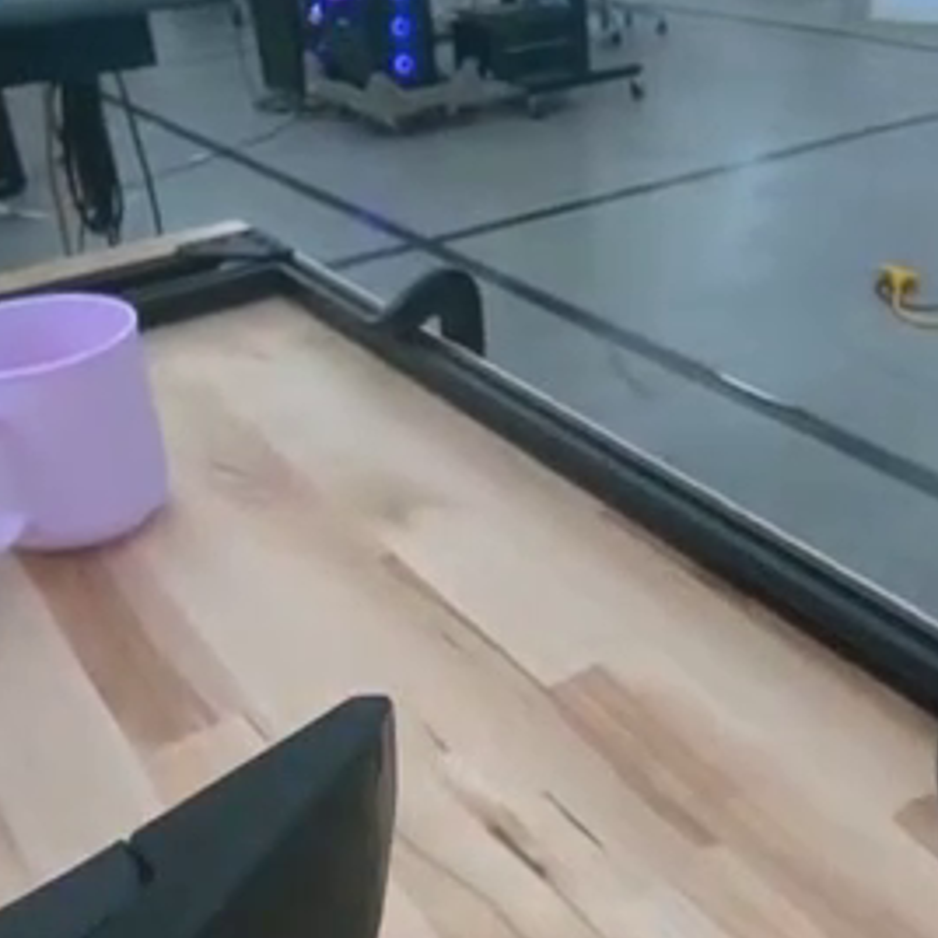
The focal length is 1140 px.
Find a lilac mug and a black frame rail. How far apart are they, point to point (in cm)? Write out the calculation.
Lilac mug: pixel (40, 421), depth: about 44.9 cm
Black frame rail: pixel (582, 435), depth: about 54.6 cm
Difference across the image: about 21.7 cm
Depth difference = 54.6 - 44.9 = 9.7 cm
Total distance = sqrt(difference across the image^2 + depth difference^2) = sqrt(21.7^2 + 9.7^2) = 23.8 cm
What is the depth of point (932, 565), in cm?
197.1
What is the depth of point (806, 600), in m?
0.433
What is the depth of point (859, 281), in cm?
307.1
